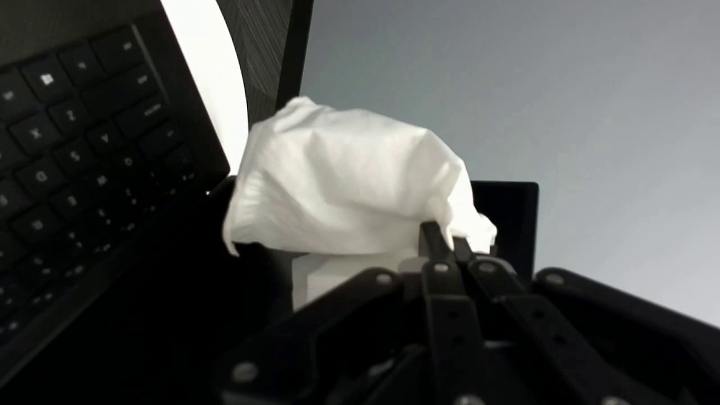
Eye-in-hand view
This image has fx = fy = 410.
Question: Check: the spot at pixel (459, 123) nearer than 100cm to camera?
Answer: No

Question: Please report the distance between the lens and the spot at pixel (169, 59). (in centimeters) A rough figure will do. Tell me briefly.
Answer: From where the picture was taken, the spot at pixel (169, 59) is about 26cm away.

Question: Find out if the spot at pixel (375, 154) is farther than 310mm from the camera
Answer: No

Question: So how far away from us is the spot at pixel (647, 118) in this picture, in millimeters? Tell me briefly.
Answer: In this image, the depth of the spot at pixel (647, 118) is roughly 1236mm.

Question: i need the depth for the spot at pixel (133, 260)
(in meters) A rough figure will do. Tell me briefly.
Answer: The distance between the lens and the spot at pixel (133, 260) is 0.25m.

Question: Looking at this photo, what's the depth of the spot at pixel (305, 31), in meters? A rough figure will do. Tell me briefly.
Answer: The depth of the spot at pixel (305, 31) is 1.58m.

